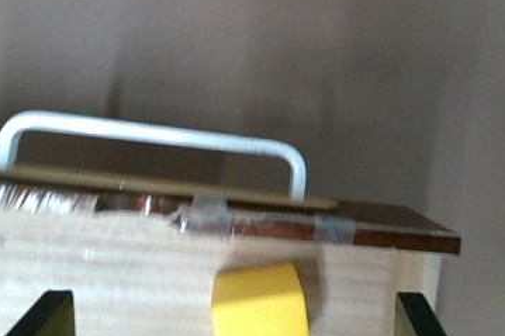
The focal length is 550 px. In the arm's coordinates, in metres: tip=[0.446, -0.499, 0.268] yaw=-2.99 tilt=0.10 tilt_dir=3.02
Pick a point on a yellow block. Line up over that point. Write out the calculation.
Yellow block: at (263, 329)
Where the gripper would land: (228, 198)
Error right in the picture ≈ 0.016 m
Error up in the picture ≈ -0.073 m
Picture right, in the arm's axes = (cos(yaw), sin(yaw)) = (cos(-2.99), sin(-2.99)) = (-0.989, -0.151)
Picture up, in the arm's axes = (-sin(yaw), cos(yaw)) = (0.151, -0.989)
Move = error right × picture right + error up × picture up = 0.016 × (-0.989, -0.151) + (-0.073) × (0.151, -0.989) = (-0.027, 0.070) m
New position = tip + move = (0.446, -0.499) + (-0.027, 0.070) = (0.419, -0.429) m
Distance to move = √((-0.027)² + 0.070²) = 0.075 m
Lined up before moving (within 0.02 m)? 0.075 ≥ 0.02, so no
